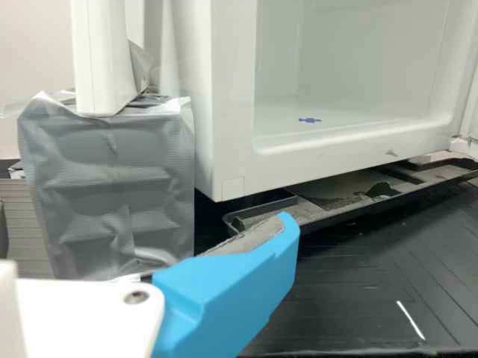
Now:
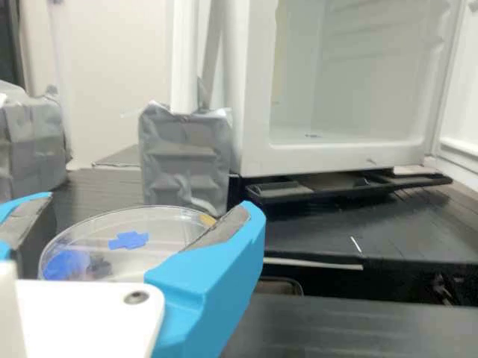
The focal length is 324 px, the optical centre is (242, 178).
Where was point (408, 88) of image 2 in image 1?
[432, 46]
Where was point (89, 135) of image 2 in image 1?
hidden
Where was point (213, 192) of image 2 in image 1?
[172, 234]
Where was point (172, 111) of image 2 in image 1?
[80, 111]
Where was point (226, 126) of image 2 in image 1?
[183, 128]
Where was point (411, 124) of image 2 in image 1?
[435, 97]
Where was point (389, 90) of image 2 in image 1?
[403, 50]
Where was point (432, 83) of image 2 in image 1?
[466, 39]
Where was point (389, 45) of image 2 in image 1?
out of view
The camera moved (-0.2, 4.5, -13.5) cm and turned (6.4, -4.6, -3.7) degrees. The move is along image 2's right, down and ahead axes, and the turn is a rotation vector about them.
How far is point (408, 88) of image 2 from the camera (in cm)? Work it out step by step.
Match in image 1: (432, 46)
Lens distortion: small
Corrected for the turn = (432, 46) rotated by (-6.4, 4.6, 3.7) degrees = (468, 94)
Disparity in x = 468 - 408 = 60 px
Pixels from centre = 468 - 242 = 226 px
Depth = (focal length · move right - pixels from centre · move ahead) / disparity = (324 · (-0.2) - 226 · (-13.5)) / 60 = (-64.8 - (-3051)) / 60 = 2986.2 / 60 = 49.8 cm
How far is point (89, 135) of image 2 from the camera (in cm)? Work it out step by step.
Match in image 1: hidden, so can't triangulate
Depth by eye ≈ 124.8 cm
